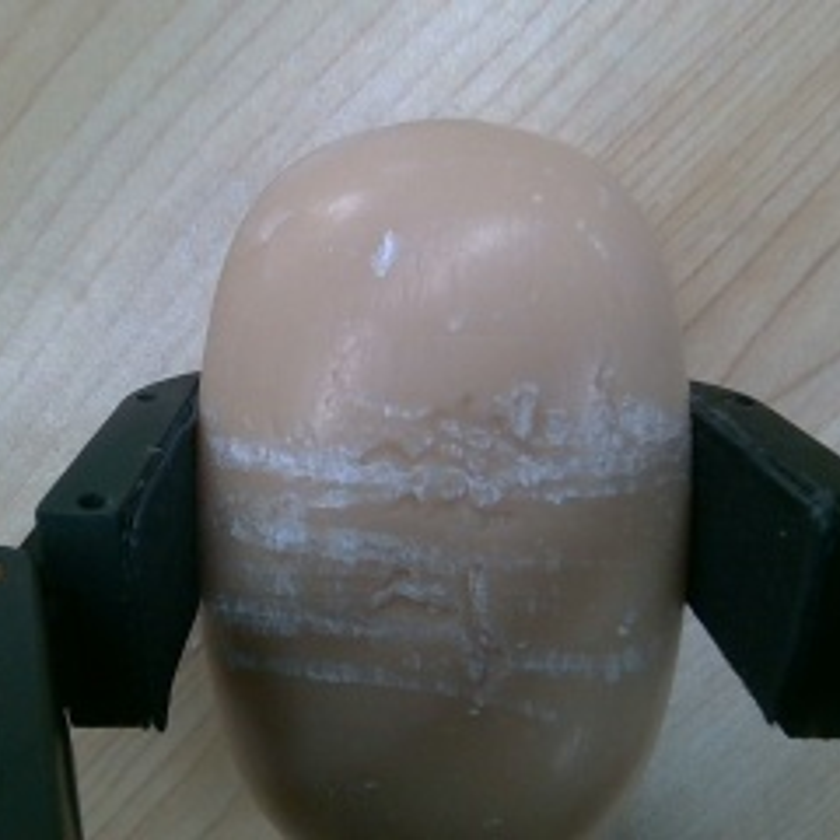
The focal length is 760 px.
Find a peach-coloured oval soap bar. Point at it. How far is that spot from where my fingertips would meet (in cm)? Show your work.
Where the fingertips would meet: at (422, 470), depth ≈ 11.4 cm
Peach-coloured oval soap bar: at (442, 505), depth ≈ 7.1 cm
Ahead = object depth - fingertip depth = 7.1 - 11.4 = -4.3 cm
Right of the fingertips ≈ -0.2 cm
Down from the fingertips ≈ 0.1 cm
Straight-line distance = √(ahead² + right² + down²) = √((-4.3)² + (-0.2)² + 0.1²) = 4.3 cm
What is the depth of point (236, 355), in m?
0.078
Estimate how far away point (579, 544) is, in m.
0.072
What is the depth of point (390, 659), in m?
0.073
